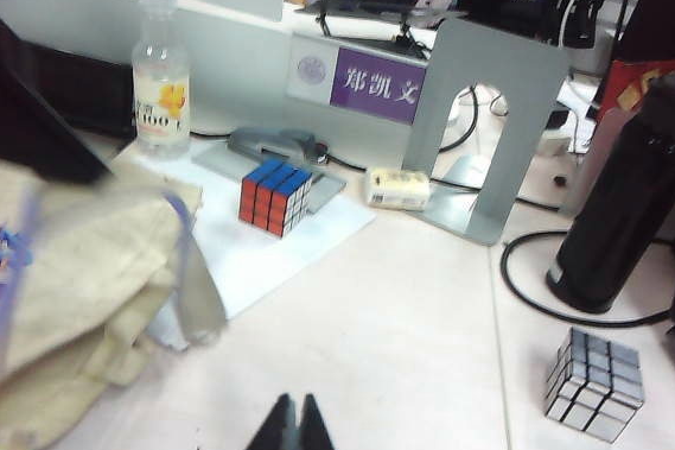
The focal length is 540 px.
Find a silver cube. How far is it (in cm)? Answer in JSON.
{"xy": [594, 384], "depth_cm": 43.3}
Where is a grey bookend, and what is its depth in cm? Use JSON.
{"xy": [492, 109], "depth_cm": 103.2}
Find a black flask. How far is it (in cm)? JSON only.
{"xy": [637, 204], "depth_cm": 52.4}
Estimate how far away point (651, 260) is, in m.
0.700
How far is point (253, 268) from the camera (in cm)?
55.3
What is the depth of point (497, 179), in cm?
68.6
